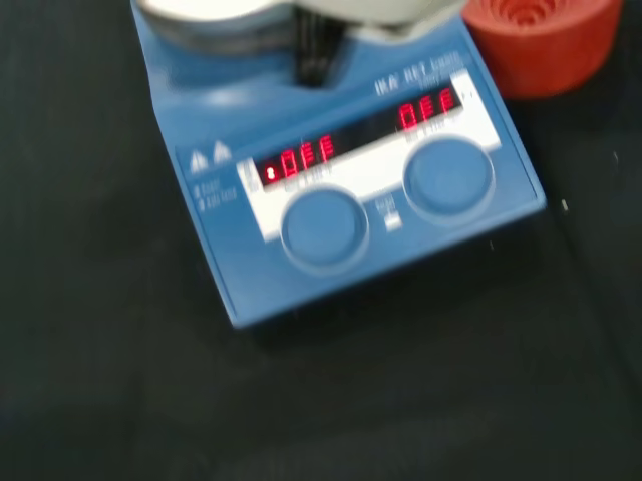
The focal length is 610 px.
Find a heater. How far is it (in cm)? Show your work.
Location: (350, 200)
Endpoints: (174, 170), (478, 55)
Size in the image = √((478 - 174)² + (170 - 55)²) = 325 px
Actual size ≈ 15.6 cm
Distance from the camera = focal length × actual size / size in the image = 610 × 15.6 / 325 = 29.3 cm
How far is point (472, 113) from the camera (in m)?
0.28
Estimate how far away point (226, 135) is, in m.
0.30
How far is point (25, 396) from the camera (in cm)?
32.3
